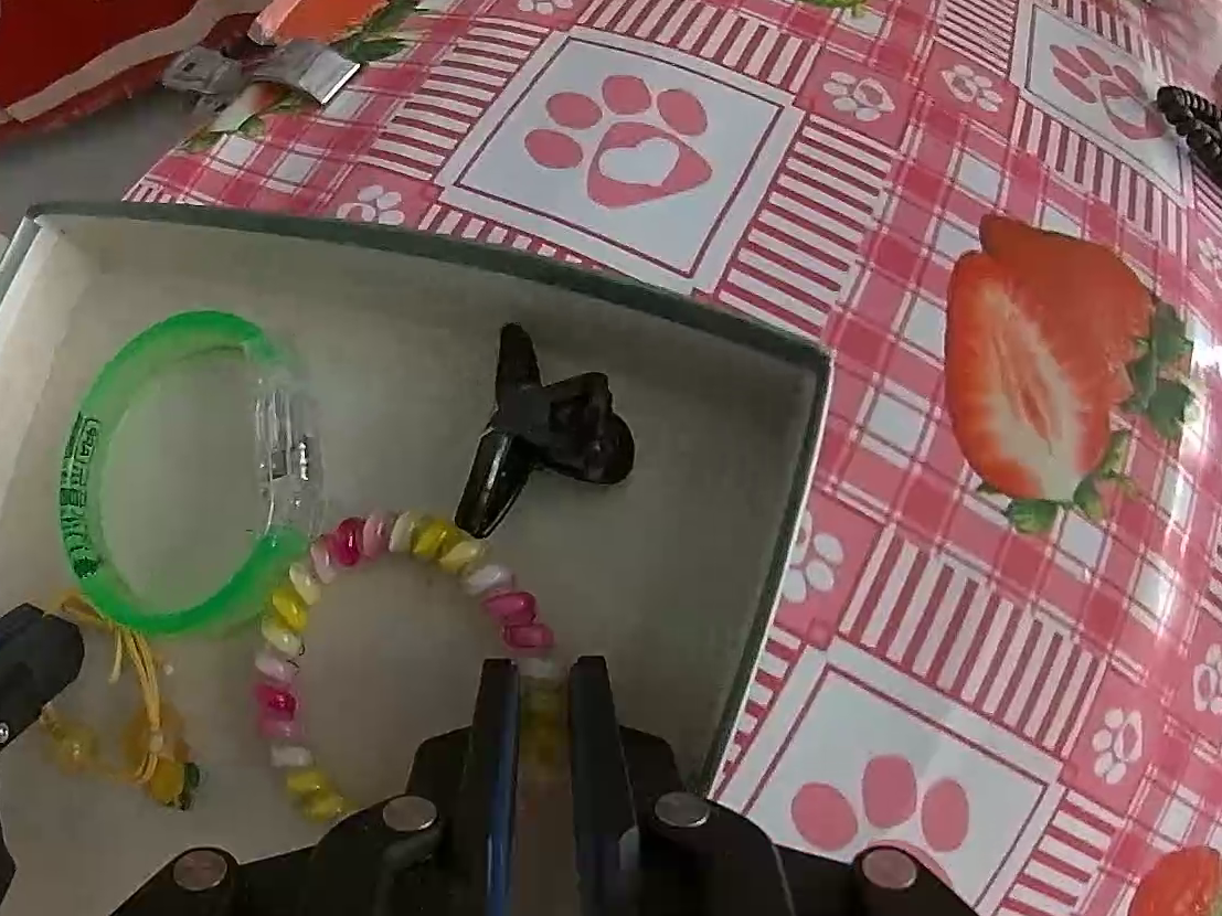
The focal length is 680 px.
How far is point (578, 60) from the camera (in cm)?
15.9
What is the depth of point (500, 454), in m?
0.124
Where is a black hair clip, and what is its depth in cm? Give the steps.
Location: (564, 427)
Edge pixels: (487, 429), (632, 464)
Apparent size = sqrt((632 - 487)**2 + (464 - 429)**2) = 149 px
Real size ~ 2.8 cm
Depth = focal length * real size / apparent size = 680 * 2.8 / 149 = 12.8 cm
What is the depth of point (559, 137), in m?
0.156
